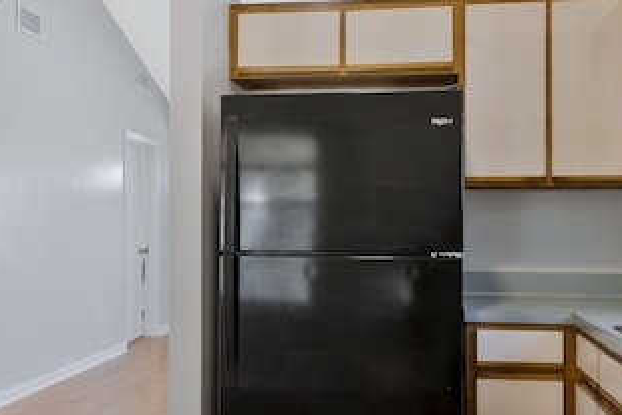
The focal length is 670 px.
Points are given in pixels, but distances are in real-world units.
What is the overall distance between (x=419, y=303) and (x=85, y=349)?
13.0 ft

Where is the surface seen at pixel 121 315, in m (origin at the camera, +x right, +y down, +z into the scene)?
(-1.73, 0.99, 6.14)

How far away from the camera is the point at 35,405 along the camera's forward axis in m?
4.36

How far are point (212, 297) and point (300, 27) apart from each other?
1132 millimetres

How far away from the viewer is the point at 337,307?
2.28m

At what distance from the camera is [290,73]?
2755 millimetres

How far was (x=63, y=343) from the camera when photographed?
16.8 ft

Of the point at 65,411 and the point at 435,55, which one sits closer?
the point at 435,55

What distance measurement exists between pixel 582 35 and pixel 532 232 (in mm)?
826

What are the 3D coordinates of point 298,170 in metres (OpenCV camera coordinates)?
(-0.04, -0.13, 2.32)

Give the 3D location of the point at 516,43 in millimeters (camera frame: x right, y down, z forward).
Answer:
(798, -634, 2646)

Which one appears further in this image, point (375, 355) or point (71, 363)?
point (71, 363)

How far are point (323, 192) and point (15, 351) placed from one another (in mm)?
3159

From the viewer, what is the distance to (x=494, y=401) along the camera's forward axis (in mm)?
2344

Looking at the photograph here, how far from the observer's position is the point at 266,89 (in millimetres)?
2981

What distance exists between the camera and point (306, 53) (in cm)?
274

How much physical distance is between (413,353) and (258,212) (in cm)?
71

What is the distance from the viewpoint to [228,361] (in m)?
2.33

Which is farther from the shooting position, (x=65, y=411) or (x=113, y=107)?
(x=113, y=107)

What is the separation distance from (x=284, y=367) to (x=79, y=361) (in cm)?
358

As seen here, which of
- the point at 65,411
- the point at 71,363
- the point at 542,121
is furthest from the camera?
the point at 71,363

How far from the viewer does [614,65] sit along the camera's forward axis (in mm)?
2599

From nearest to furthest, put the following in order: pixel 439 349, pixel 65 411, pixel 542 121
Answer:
pixel 439 349
pixel 542 121
pixel 65 411
